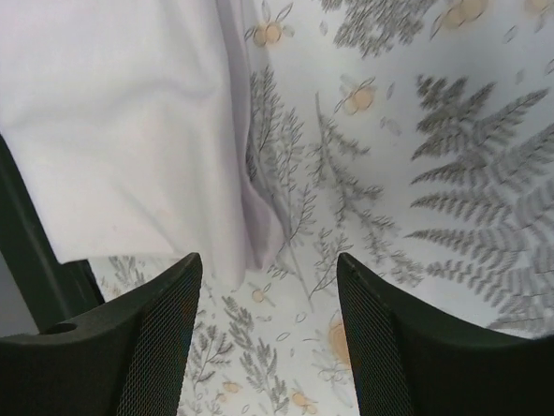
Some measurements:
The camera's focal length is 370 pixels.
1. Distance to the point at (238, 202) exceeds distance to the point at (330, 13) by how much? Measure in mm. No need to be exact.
about 28 mm
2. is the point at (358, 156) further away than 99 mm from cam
yes
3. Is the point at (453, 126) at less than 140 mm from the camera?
no
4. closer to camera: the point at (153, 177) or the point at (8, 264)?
the point at (153, 177)
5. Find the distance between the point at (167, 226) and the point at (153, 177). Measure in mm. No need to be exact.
about 34 mm
